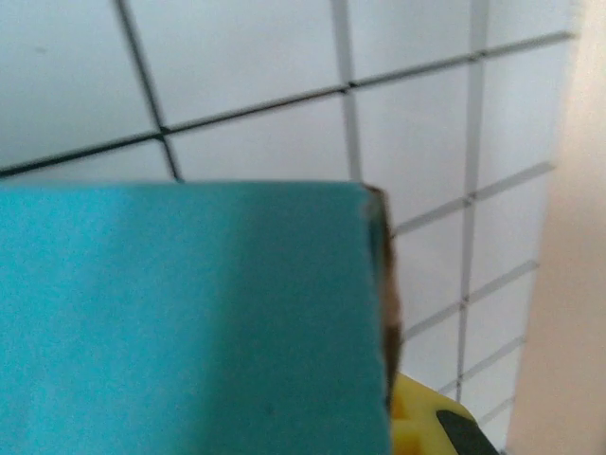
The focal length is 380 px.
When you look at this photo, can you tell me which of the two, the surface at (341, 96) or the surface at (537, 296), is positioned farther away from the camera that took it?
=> surface at (537, 296)
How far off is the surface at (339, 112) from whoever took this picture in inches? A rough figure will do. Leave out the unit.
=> 8
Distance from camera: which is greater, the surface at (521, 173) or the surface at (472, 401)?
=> surface at (472, 401)
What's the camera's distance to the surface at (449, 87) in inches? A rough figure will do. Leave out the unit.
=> 9
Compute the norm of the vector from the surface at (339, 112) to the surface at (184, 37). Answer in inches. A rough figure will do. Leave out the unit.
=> 3
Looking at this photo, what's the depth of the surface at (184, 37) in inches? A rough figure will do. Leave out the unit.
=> 6
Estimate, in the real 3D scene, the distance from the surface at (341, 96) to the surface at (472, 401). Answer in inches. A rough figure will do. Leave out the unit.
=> 15
